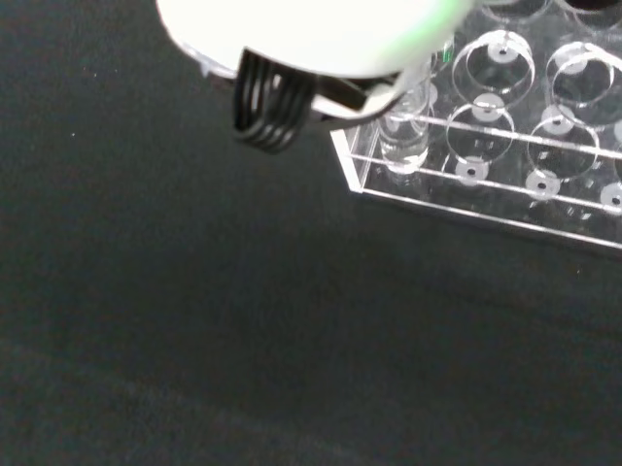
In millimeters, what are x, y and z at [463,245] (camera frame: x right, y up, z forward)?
(53, -4, 213)

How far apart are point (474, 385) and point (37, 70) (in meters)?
0.225

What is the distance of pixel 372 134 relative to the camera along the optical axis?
0.218 metres

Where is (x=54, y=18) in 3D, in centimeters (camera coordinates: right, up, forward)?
(-11.8, 9.8, 27.3)

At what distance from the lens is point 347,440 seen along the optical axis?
201mm

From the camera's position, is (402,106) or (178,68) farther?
(178,68)

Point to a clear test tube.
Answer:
(403, 136)

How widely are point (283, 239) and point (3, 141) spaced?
13.3 cm

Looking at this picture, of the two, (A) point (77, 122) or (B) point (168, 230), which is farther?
(A) point (77, 122)

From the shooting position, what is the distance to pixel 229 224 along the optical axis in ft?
0.755

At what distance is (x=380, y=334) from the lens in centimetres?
20.9

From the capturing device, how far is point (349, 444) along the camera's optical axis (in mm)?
200

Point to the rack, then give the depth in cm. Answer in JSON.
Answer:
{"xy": [467, 200], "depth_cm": 21.7}

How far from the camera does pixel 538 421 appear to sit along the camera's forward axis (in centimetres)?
19.3

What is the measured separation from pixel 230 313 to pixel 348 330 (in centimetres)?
4.4

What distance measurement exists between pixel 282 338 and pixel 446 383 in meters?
0.059

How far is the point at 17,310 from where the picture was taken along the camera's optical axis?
0.234 m

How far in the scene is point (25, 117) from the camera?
0.260 m

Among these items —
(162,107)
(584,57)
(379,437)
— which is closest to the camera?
(379,437)
